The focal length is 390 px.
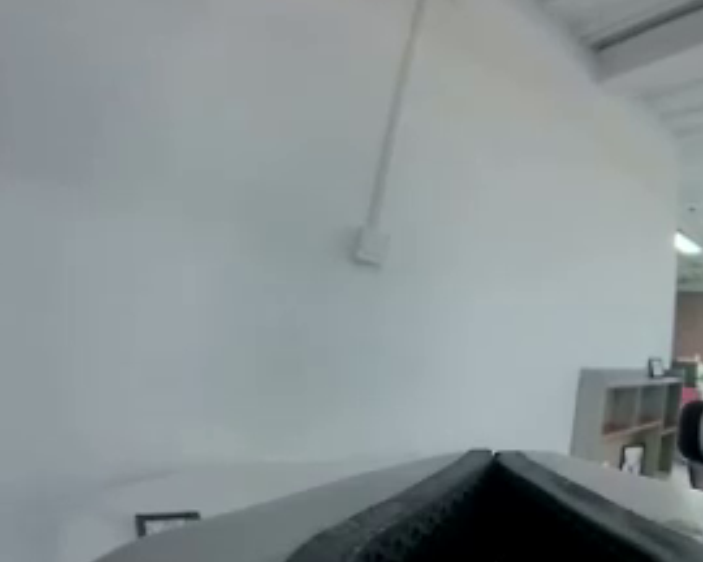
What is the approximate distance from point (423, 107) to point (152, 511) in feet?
4.097

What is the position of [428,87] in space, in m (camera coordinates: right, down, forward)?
(0.224, -0.641, 1.198)

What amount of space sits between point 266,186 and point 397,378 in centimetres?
64.1

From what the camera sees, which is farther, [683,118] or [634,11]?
[683,118]

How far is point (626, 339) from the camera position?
5.207 ft

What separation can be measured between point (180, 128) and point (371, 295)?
2.134 feet

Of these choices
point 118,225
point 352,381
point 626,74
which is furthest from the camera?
point 626,74

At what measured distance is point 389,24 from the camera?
1.147 meters

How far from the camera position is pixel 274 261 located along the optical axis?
1034mm

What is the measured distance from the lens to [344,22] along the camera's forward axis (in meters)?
1.093

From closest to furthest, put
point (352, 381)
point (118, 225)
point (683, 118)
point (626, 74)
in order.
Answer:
point (118, 225) < point (352, 381) < point (626, 74) < point (683, 118)

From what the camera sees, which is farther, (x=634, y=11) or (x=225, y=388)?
(x=634, y=11)

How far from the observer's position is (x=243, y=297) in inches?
39.59

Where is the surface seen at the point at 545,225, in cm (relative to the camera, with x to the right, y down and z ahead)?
(73.9, -21.9, 138.0)

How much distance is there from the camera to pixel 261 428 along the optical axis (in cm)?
101.0

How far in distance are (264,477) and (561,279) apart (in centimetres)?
124.4

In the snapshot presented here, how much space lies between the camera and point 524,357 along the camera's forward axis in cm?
133.1

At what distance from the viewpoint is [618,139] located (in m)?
1.602

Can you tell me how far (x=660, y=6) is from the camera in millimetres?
1072

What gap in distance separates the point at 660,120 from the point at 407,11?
169.2 centimetres

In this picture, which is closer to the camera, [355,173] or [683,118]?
[355,173]

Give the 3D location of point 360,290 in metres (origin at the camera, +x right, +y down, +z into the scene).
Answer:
(0.024, 0.025, 1.113)

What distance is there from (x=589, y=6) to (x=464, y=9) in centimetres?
59.7
